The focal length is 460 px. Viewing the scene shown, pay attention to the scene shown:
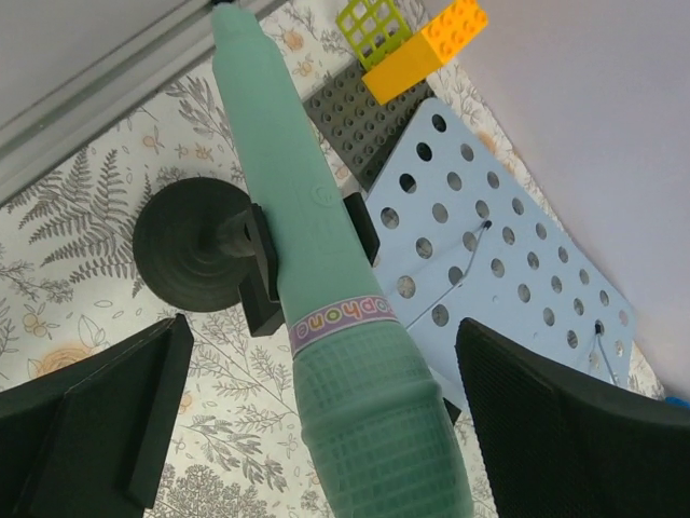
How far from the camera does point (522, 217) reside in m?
0.508

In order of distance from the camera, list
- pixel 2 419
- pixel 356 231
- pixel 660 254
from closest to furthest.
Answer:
pixel 2 419 → pixel 356 231 → pixel 660 254

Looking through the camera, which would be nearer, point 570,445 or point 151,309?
point 570,445

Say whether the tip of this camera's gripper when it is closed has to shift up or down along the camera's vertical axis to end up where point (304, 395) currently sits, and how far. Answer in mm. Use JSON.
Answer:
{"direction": "down", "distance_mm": 20}

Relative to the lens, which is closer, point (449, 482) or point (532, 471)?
point (532, 471)

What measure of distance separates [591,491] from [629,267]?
1.831ft

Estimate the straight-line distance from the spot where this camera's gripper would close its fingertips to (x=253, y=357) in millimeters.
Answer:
265

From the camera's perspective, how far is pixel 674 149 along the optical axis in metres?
0.414

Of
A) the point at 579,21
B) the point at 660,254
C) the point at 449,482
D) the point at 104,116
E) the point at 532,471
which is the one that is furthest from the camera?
the point at 660,254

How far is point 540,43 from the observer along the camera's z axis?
0.426m

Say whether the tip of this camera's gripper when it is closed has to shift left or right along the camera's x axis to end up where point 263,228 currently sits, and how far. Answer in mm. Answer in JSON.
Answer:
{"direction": "left", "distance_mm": 20}

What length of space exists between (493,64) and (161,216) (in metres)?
0.357

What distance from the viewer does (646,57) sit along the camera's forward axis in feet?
1.233

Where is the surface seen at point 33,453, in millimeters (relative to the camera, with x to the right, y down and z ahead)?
(-48, 30, 68)

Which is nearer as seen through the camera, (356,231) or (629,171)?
(356,231)

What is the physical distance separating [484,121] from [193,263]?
0.351m

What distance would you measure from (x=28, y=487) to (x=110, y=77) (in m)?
0.367

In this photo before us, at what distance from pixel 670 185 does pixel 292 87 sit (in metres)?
0.404

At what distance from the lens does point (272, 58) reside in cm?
20.2

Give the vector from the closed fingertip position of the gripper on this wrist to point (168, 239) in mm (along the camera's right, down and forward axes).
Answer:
(-129, -36, 207)

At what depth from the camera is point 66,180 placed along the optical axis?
1.103ft

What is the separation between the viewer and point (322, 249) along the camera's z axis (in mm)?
151

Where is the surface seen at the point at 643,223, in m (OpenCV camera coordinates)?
(0.311, -0.036, 0.493)

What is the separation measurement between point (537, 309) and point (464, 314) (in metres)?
0.109

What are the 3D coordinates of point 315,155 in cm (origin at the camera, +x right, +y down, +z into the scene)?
(-1.1, -3.9, 17.5)

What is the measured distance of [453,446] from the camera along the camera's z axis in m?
0.128

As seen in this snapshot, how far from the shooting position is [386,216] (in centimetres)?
41.3
